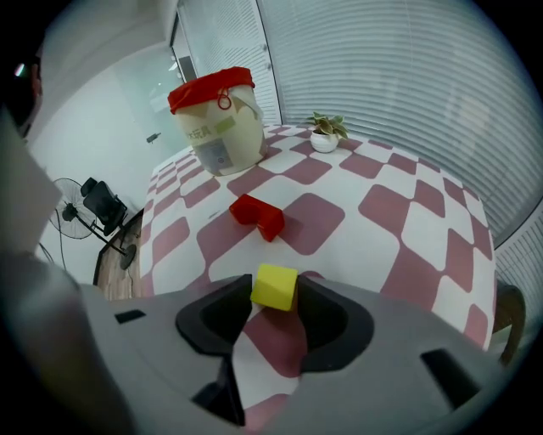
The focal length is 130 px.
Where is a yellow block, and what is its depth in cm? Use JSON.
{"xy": [273, 286], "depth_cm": 8.7}
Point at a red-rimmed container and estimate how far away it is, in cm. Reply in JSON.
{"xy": [219, 120], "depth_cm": 18.5}
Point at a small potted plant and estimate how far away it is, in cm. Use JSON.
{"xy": [324, 133], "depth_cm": 22.7}
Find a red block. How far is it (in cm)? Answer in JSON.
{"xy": [256, 215], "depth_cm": 15.6}
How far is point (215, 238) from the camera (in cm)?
16.3
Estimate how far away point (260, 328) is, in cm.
9.0
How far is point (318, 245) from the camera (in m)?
0.13
